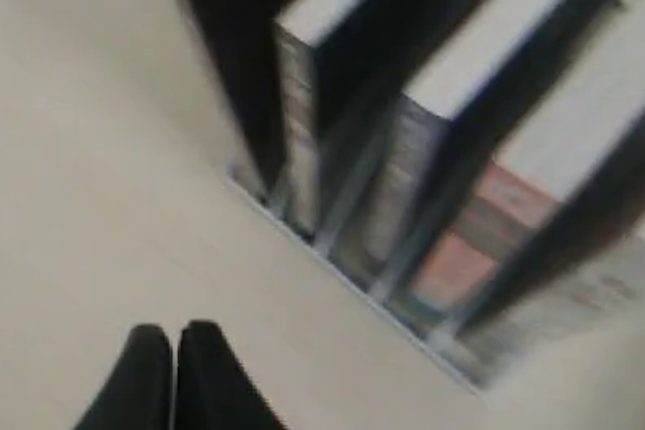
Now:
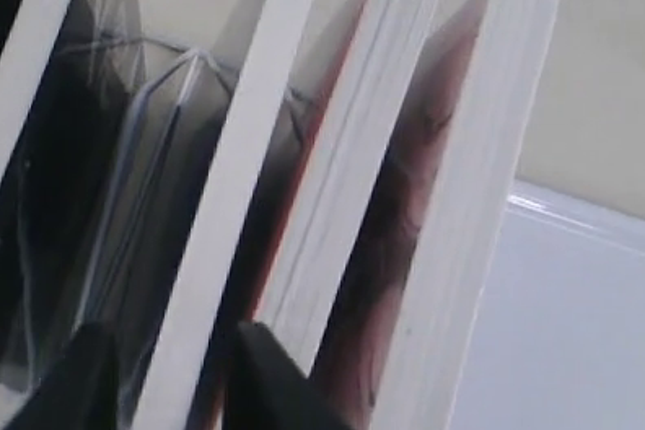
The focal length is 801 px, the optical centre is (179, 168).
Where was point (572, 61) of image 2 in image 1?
out of view
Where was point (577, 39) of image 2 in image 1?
out of view
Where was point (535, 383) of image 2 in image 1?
out of view
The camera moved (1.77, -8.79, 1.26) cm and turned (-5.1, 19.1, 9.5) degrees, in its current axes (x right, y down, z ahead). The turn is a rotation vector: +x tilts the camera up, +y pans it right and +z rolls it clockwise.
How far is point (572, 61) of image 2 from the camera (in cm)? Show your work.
Same point in image 1: out of view, so can't triangulate
Depth ≈ 43.0 cm
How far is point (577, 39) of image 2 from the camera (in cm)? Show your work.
Same point in image 1: out of view, so can't triangulate
Depth ≈ 43.4 cm
